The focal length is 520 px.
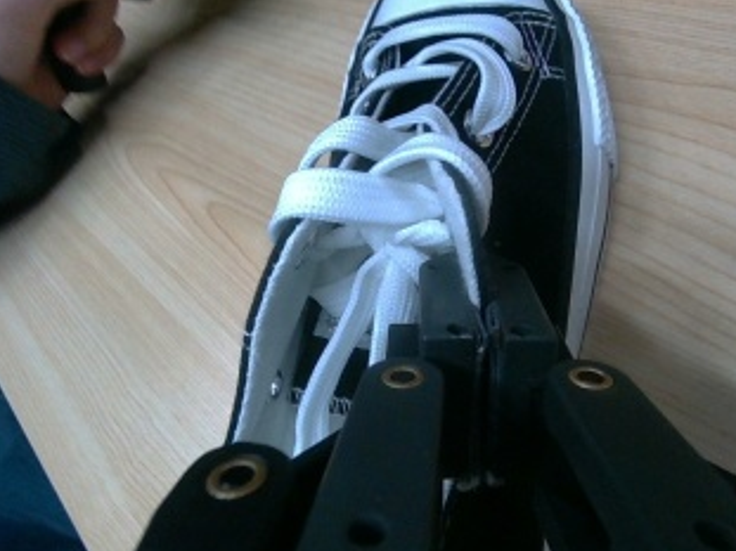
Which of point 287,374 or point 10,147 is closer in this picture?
point 287,374

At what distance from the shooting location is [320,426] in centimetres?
11.8

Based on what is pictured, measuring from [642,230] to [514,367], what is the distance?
103 millimetres

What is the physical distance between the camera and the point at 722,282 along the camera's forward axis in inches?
5.37

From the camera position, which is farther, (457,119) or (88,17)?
(88,17)

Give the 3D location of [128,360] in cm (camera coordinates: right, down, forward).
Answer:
(-10.1, 3.6, 22.8)

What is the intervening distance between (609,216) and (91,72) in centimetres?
28.5

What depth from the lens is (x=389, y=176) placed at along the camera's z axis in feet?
0.37

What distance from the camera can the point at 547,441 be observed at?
2.82 inches

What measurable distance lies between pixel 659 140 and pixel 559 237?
65 mm

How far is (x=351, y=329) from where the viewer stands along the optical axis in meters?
0.12

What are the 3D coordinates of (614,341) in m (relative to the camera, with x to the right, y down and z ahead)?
(0.072, 0.019, 0.145)

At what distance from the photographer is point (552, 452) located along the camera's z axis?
70mm

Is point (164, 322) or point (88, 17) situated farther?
point (88, 17)

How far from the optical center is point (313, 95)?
0.25 m

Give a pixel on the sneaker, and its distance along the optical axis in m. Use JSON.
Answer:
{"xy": [472, 98], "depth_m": 0.146}

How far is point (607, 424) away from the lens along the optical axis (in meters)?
0.06

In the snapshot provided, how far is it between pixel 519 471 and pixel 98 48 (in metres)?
0.31
